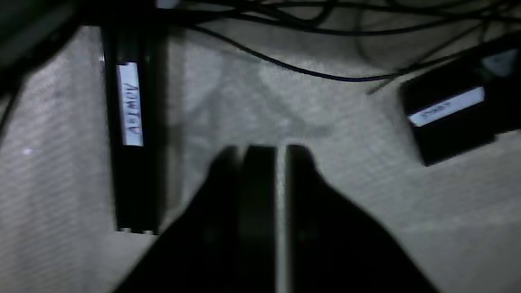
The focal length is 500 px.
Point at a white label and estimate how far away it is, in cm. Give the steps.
Pixel: (133, 105)
Endpoints: (126, 63), (133, 145)
Span in the image = √((133 − 126)² + (145 − 63)²) = 82 px
Actual span ≈ 8.9 cm
Distance from the camera = focal length × actual span / span in the image = 500 × 8.9 / 82 = 54.3 cm
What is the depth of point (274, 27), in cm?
52.2
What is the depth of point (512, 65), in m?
0.520
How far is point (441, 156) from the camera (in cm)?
57.5
